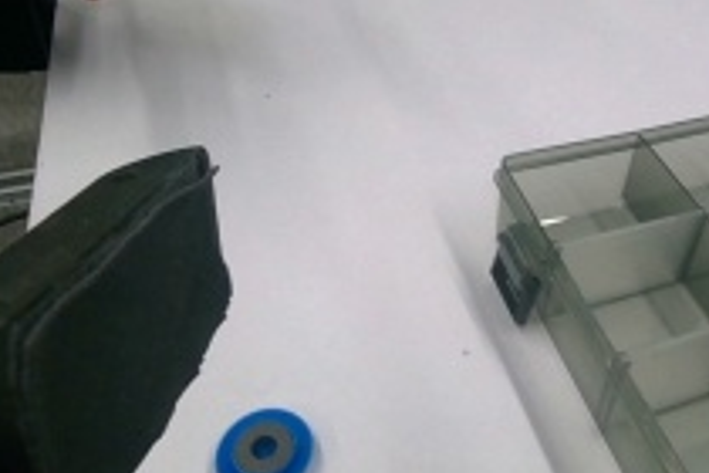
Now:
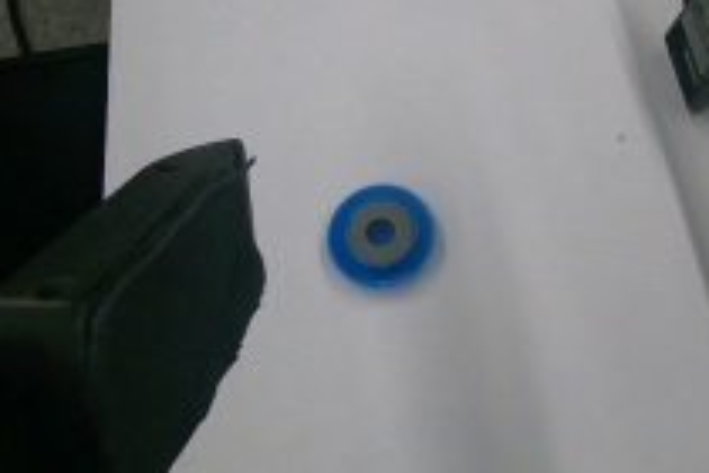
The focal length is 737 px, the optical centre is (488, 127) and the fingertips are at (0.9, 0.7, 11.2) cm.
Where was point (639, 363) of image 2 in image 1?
out of view
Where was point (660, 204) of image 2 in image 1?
[503, 401]
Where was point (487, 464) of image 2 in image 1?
out of view
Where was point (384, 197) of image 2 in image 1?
[267, 417]
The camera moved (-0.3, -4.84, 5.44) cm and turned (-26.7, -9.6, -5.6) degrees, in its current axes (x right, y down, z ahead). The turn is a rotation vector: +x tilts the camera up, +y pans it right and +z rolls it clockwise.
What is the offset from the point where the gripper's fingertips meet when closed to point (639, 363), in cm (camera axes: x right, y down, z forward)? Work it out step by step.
Same point in image 1: out of view, so can't triangulate
Estimated depth: about 19.2 cm
Right of the camera = (x - centre x) * depth / focal length = (639 - 488) * 19.2 / 737 = 3.9 cm
Down from the camera = (y - centre y) * depth / focal length = (363 - 127) * 19.2 / 737 = 6.1 cm
From the fingertips = (right, down, depth) - fingertips = (3.9, 6.1, 19.2) - (0.9, 0.7, 11.2) = (3.0, 5.4, 8.0) cm
Between the fingers? no
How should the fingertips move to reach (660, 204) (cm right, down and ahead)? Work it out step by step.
Same point in image 1: (503, 401)
Lens distortion: small
With the camera's turn undone = (503, 401) rotated by (26.7, 9.6, 5.6) degrees = (616, 53)
Shift in y = 53 - 204 = -151 px
Pixels from centre = 53 - 127 = -74 px
Depth = (focal length * move down - pixels from centre * move ahead) / shift = (737 * (-4.84) - (-74) * 5.44) / (-151) = (-3567.08 - (-402.56)) / (-151) = -3164.52 / (-151) = 21.0 cm
Right of the camera = (x - centre x) * depth / focal length = (660 - 488) * 21.0 / 737 = 4.9 cm
Down from the camera = (y - centre y) * depth / focal length = (204 - 127) * 21.0 / 737 = 2.2 cm
From the fingertips = (right, down, depth) - fingertips = (4.9, 2.2, 21.0) - (0.9, 0.7, 11.2) = (4.0, 1.5, 9.8) cm
Between the fingers? no
